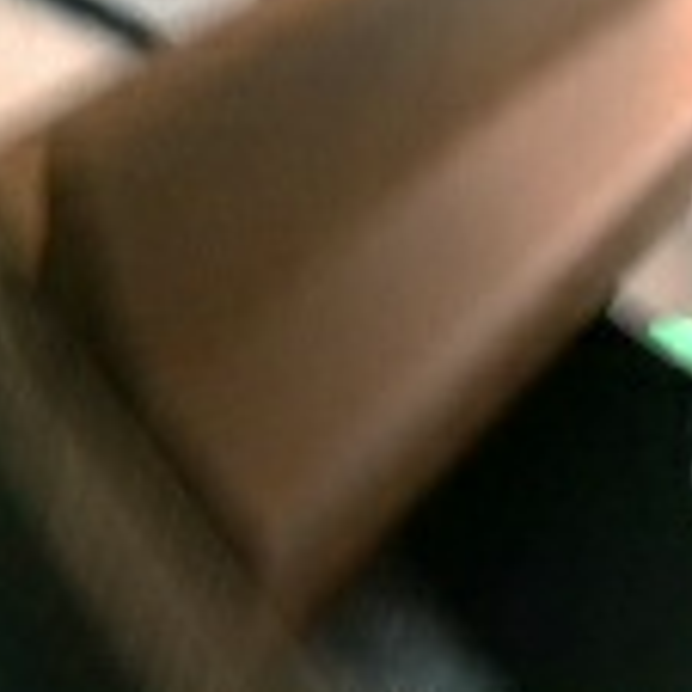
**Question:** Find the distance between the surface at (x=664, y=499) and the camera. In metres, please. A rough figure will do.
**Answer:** 0.14

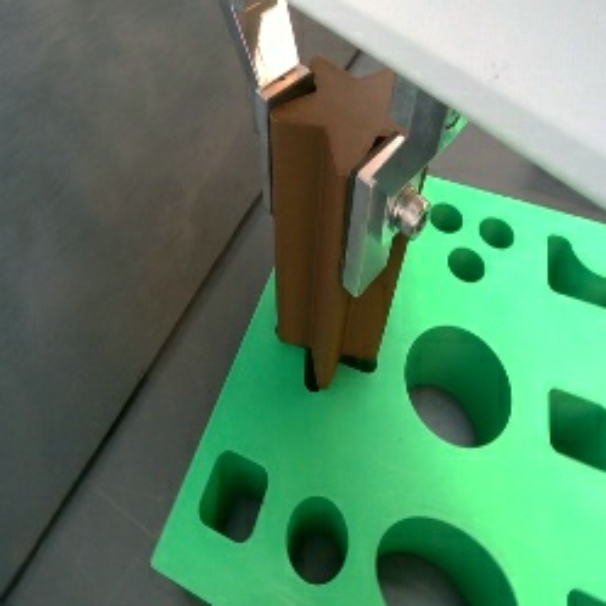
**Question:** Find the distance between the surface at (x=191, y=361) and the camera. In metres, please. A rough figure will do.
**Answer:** 0.26

